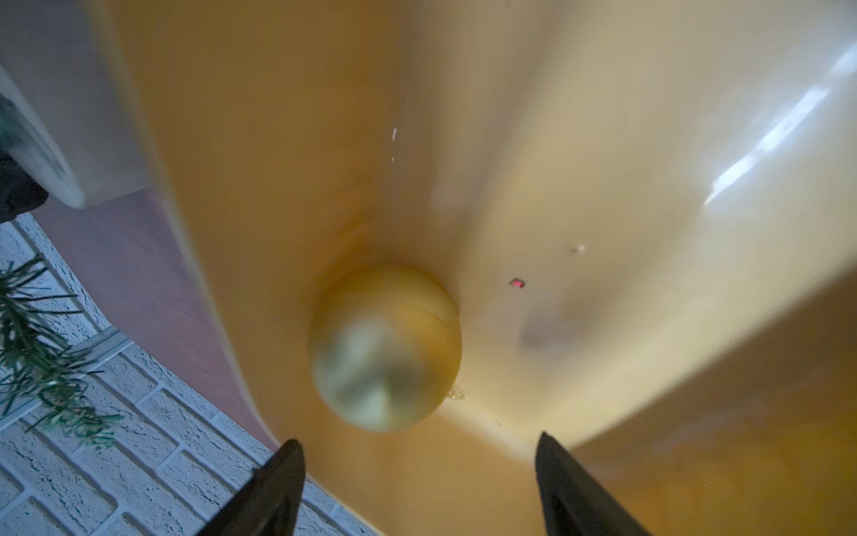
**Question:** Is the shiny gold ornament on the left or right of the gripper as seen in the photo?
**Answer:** Left

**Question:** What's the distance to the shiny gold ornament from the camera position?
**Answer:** 10.3 cm

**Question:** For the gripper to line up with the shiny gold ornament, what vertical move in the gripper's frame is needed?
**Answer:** 2.5 cm up

